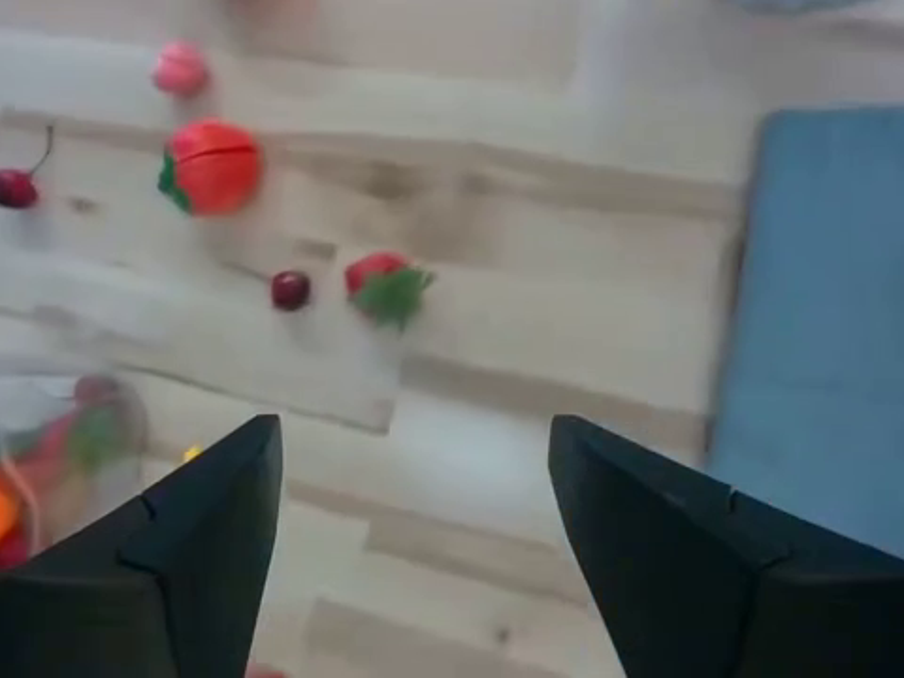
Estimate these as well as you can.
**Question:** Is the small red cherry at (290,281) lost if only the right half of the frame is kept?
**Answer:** yes

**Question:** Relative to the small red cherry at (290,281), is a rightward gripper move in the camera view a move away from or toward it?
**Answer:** away from

